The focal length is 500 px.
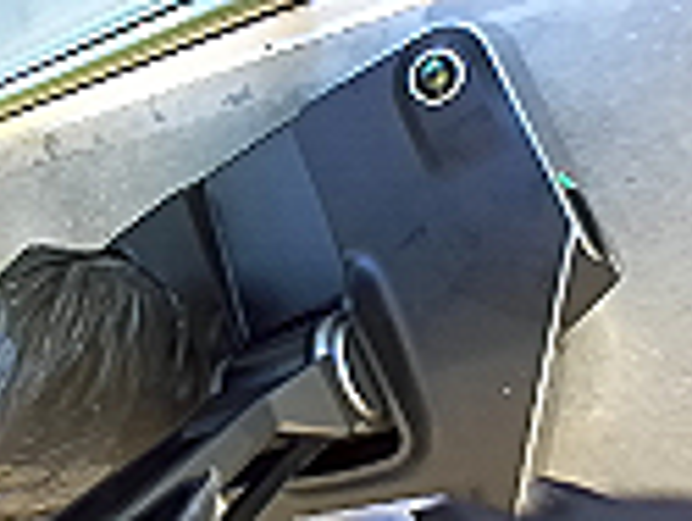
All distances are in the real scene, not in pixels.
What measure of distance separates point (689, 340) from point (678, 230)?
0.150 meters

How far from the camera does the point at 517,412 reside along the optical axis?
1.633 feet

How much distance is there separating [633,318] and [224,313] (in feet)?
1.831

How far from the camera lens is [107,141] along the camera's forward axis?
1.014 metres

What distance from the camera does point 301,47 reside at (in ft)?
2.661

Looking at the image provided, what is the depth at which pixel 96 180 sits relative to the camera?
3.438ft

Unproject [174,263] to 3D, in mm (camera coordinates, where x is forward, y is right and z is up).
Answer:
(663, -233, -4)

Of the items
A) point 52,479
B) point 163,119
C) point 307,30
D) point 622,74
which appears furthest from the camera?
point 163,119

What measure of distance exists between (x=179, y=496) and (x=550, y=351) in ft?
1.150

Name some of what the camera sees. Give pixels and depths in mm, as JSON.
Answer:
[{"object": "bag", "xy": [69, 374], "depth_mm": 444}]

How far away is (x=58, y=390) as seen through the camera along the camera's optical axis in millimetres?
439

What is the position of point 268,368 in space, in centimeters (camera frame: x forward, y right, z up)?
(50.3, -7.9, -11.0)

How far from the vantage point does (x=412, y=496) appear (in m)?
0.540

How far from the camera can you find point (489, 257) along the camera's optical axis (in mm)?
502

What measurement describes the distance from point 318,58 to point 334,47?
0.032 metres

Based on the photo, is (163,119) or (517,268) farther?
(163,119)

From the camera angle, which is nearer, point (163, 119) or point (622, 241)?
point (622, 241)

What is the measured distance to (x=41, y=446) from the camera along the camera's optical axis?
43.4 centimetres
